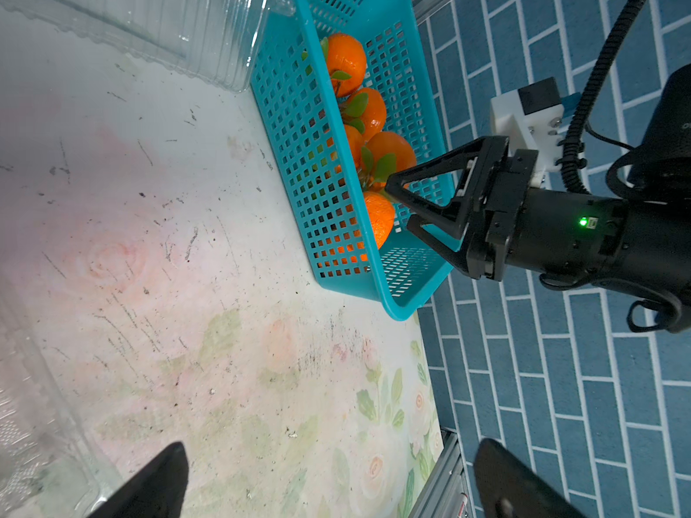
### How far off is the spot at pixel 553,193 from the basket near 298,133?
(A) 202 millimeters
(B) 393 millimeters
A

### Which is the more faraway one, the basket near 298,133 or the spot at pixel 423,430?
(A) the spot at pixel 423,430
(B) the basket near 298,133
A

### Is the spot at pixel 476,472 nearer the camera than the spot at pixel 55,503 is?
(A) No
(B) Yes
B

### Is it more than 320 millimeters from the camera to the spot at pixel 57,374?
(A) No
(B) Yes
A

### If I drew a straight line from the spot at pixel 584,364 to the spot at pixel 423,430, how long would it be?
(A) 268 millimeters
(B) 856 millimeters
(C) 150 millimeters
(D) 479 millimeters
A

### Tell me if the spot at pixel 428,472 is beyond 200 millimeters from the camera.
(A) Yes
(B) No
A

### How far away from the viewer does the spot at pixel 553,193 sit?
(A) 381 millimeters
(B) 727 millimeters
(C) 199 millimeters
(D) 1389 millimeters
C

### From where this photo was taken, how far away is the spot at pixel 584,364?
(A) 461 millimeters
(B) 869 millimeters
(C) 244 millimeters
(D) 1639 millimeters
A

